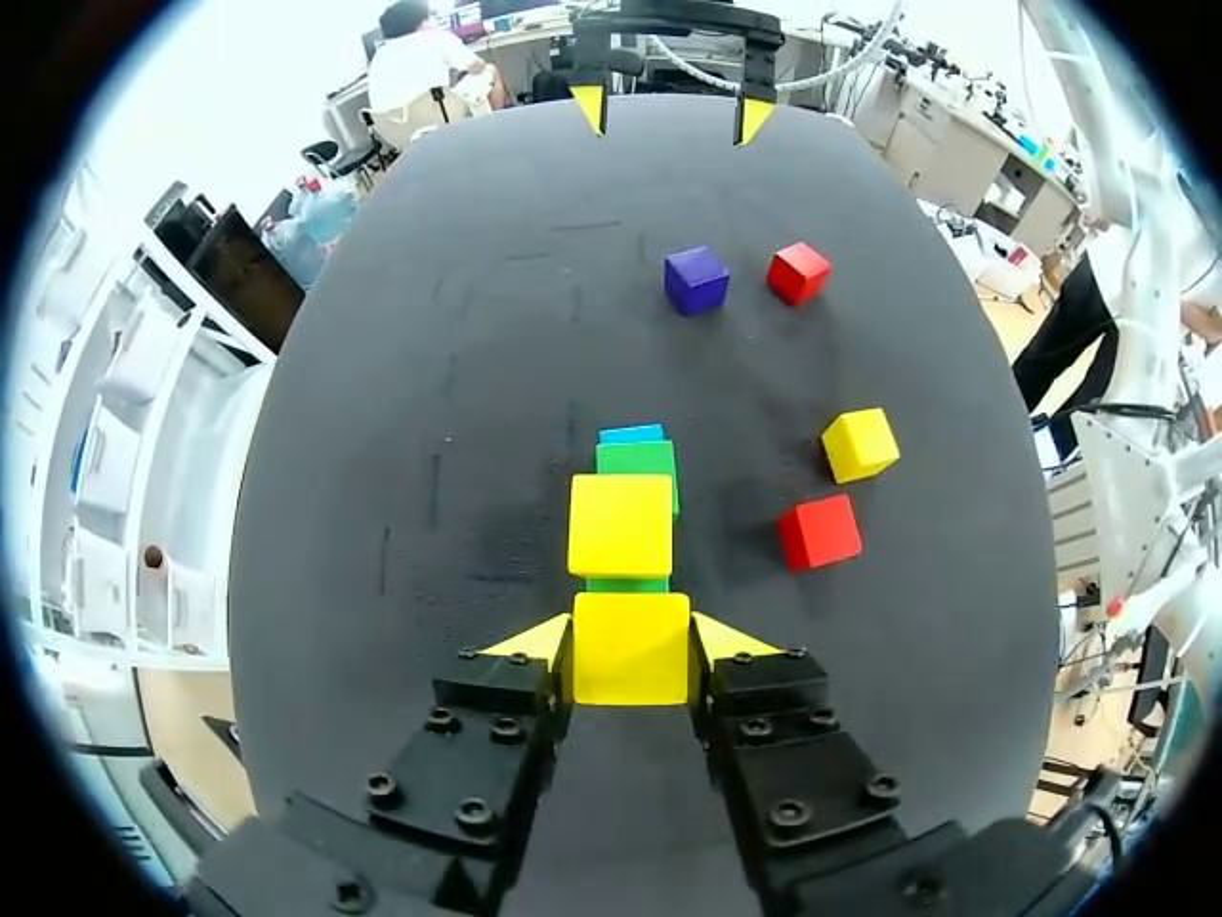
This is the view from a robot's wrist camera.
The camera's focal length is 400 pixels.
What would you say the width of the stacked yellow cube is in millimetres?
Close to 32 mm.
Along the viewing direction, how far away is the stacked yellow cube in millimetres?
Close to 123 mm.
